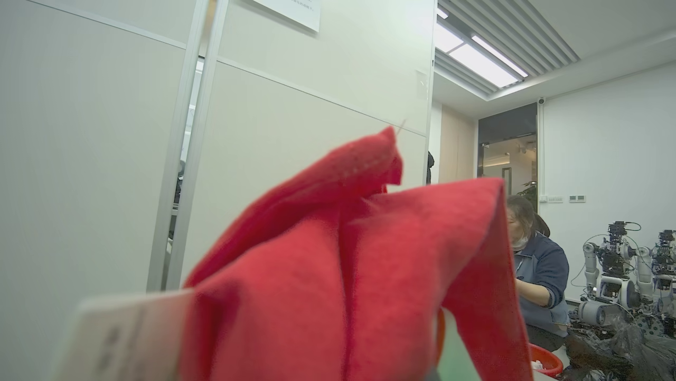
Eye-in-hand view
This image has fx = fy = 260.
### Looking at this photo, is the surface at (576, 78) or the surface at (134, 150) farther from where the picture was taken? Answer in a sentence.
I think the surface at (576, 78).

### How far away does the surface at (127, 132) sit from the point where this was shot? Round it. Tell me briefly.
Roughly 0.7 metres.

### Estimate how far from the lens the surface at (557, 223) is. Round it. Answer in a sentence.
Its depth is about 3.2 metres.

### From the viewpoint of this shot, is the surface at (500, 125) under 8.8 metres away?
yes

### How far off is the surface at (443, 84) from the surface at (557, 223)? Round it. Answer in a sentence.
They're about 2.4 metres apart.

